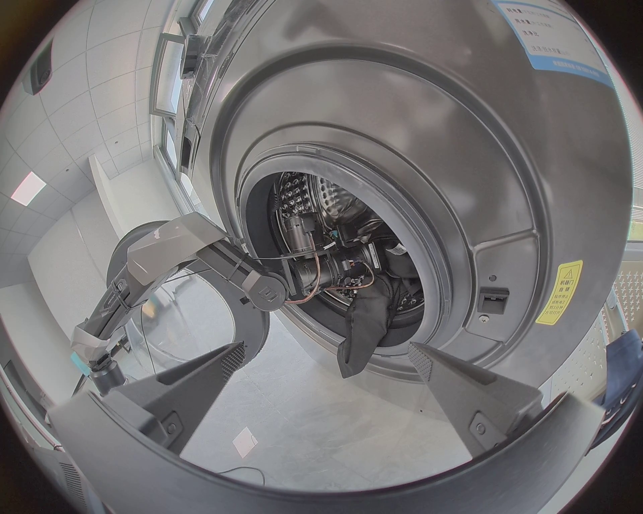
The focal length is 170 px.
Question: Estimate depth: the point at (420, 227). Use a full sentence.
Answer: Seen from the camera, the point at (420, 227) lies at a depth of 103 mm.

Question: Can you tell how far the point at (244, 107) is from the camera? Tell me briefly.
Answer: The point at (244, 107) is at a depth of 125 mm.

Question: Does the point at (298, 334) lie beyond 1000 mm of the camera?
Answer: No.

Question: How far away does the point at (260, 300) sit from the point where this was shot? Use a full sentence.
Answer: The distance from the camera to the point at (260, 300) comes out to 225 mm.

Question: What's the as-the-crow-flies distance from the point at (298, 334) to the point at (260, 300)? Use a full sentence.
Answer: The vector from the point at (298, 334) to the point at (260, 300) has a length of 294 mm.

